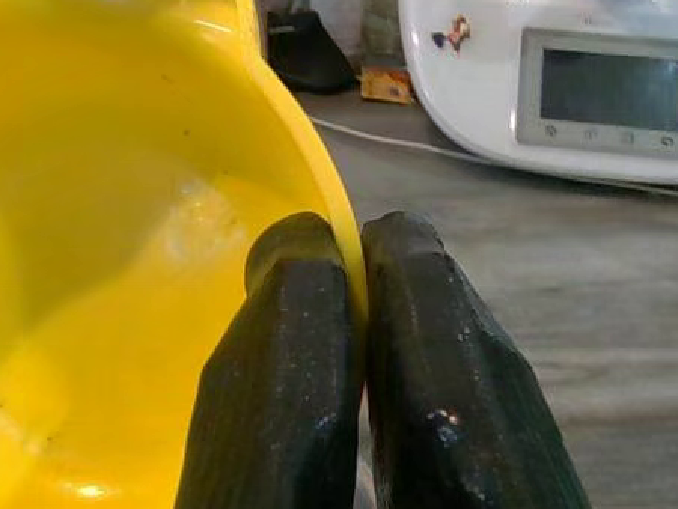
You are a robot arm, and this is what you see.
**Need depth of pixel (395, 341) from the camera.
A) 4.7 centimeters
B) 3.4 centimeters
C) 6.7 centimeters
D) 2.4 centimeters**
C

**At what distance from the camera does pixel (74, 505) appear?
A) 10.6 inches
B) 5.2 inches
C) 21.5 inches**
B

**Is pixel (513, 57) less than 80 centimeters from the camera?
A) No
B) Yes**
B

